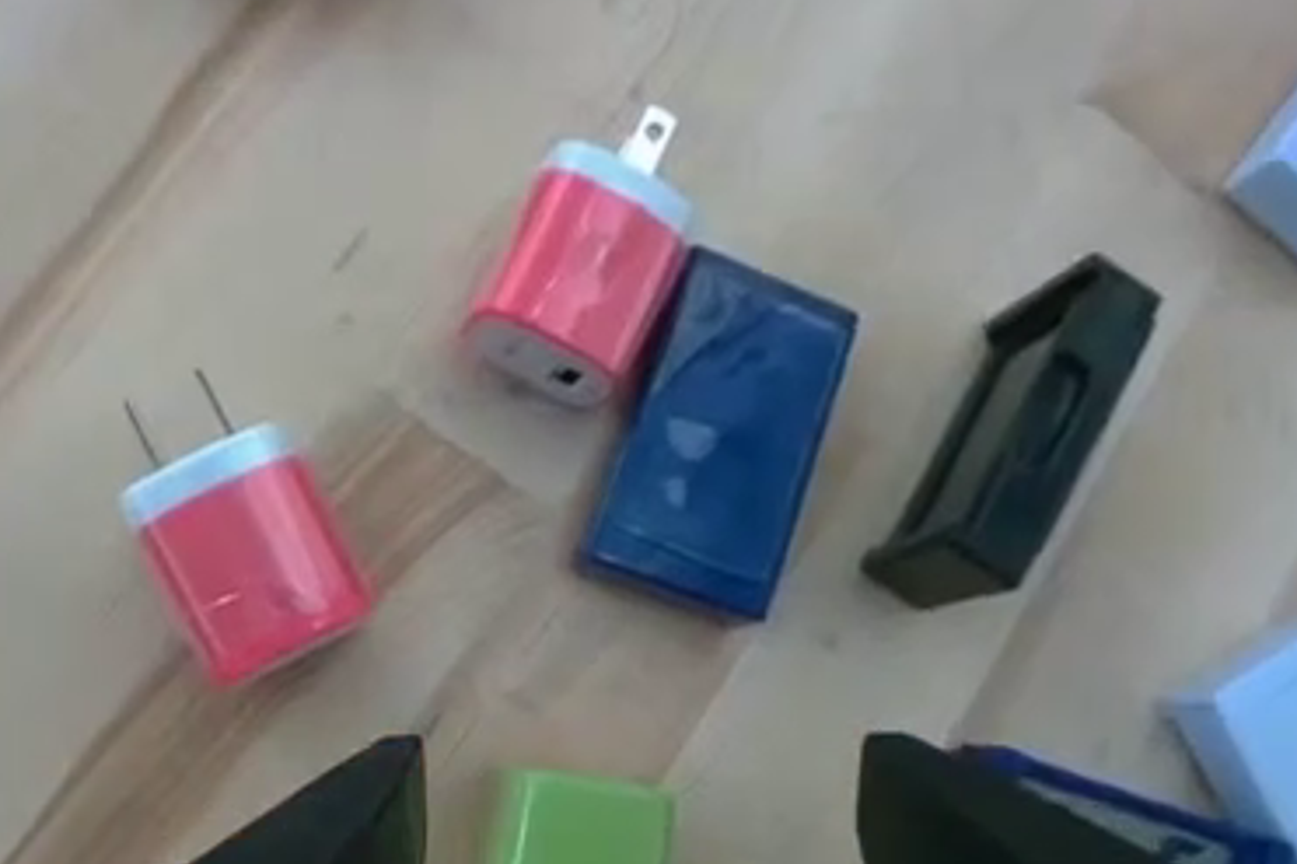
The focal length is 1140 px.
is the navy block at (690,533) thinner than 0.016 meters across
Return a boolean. false
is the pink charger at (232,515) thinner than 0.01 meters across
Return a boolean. false
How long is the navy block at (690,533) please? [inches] 2.4 inches
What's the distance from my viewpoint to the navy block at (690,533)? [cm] 19.3 centimeters
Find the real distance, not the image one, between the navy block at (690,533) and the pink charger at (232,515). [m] 0.075 meters
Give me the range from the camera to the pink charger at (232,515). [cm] 17.1 centimeters
